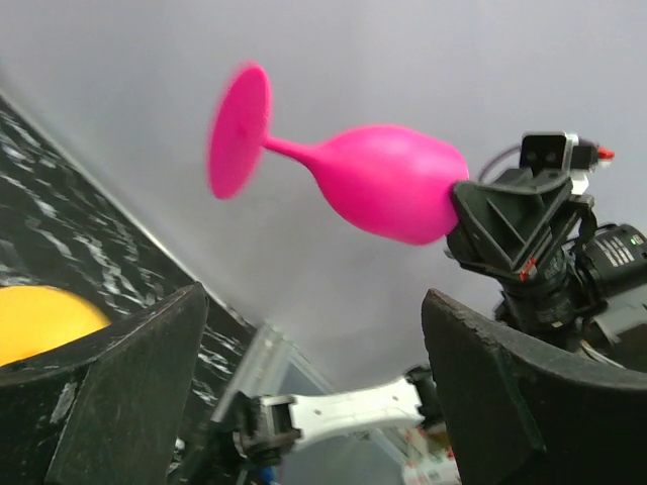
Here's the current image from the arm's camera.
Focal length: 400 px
Q1. which of pixel (43, 409) and pixel (530, 214) does the camera see from farther away
A1. Pixel (530, 214).

Q2. At what distance from the camera does pixel (33, 236) appear (centimeters)?
A2. 57.2 centimeters.

Q3. What is the true 3D distance from pixel (213, 57) to pixel (33, 236) (centimeters)?
A3. 37.9 centimeters.

Q4. If you measured from the camera, how much farther would pixel (213, 361) be than pixel (548, 121) (centimeters)?
A4. 13.7 centimeters.

